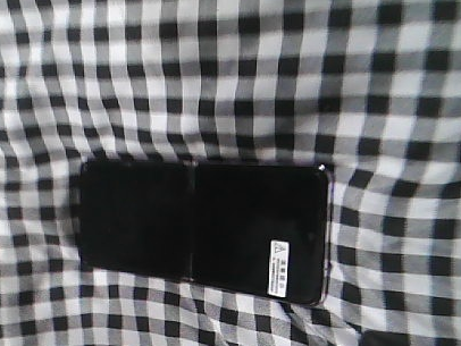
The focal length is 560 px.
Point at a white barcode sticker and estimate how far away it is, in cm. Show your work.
Pixel: (277, 266)
Edges: (277, 296), (280, 240)
Size in pixels = sqrt((280 - 277)^2 + (296 - 240)^2) = 56 px
Actual size ≈ 3.1 cm
Distance from the camera = focal length * actual size / size in pixels = 560 * 3.1 / 56 = 31.0 cm
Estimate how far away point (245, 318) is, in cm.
31.9
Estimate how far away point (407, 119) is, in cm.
26.2
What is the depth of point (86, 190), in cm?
36.4
